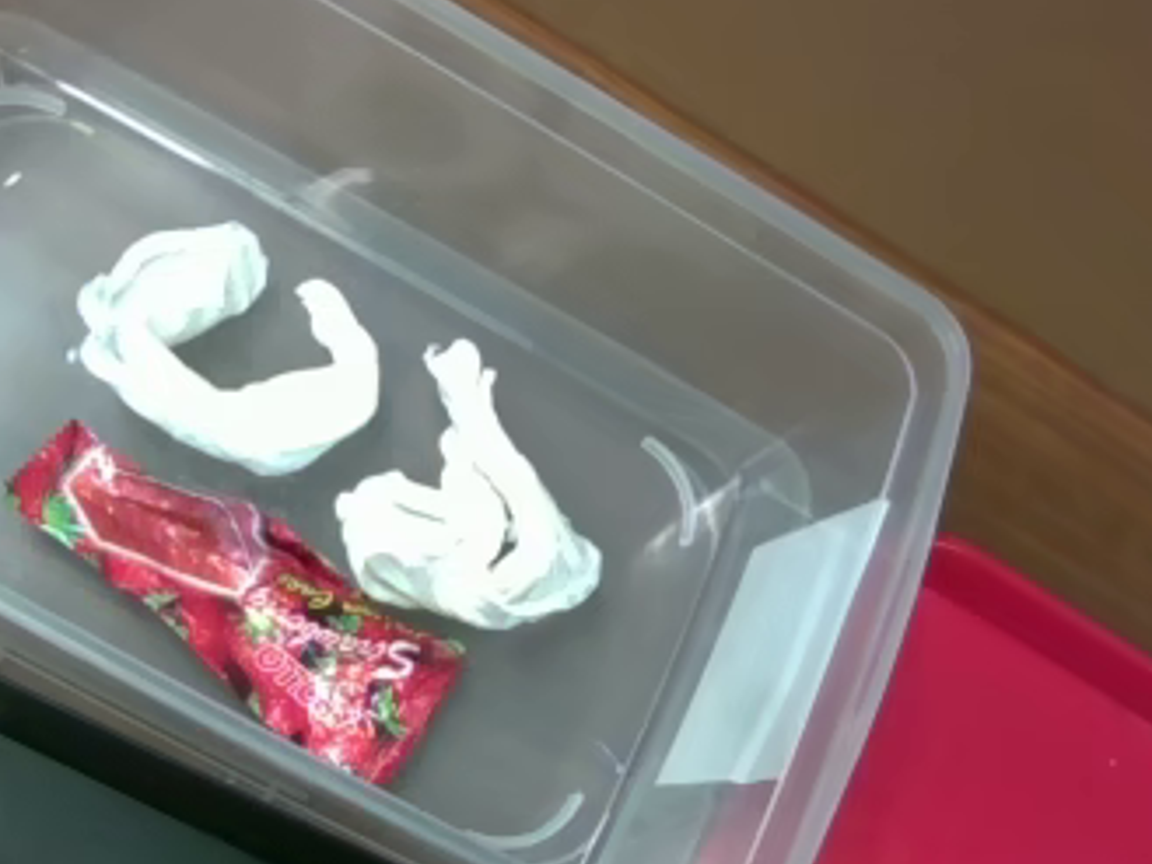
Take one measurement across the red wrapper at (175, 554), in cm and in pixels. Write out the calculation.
Physical span ≈ 13.6 cm
Opposite edges: (34, 455), (427, 730)
Span in pixels = √((427 − 34)² + (730 − 455)²) = 480 px
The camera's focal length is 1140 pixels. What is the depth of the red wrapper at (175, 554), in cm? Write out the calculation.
Depth = focal length × physical span / span in pixels = 1140 × 13.6 / 480 = 32.3 cm
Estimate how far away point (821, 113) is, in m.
0.396
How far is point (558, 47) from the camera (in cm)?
41.9
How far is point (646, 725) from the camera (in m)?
0.353
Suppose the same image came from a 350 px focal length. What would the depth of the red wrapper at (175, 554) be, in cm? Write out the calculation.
Depth = focal length × physical span / span in pixels = 350 × 13.6 / 480 = 9.9 cm
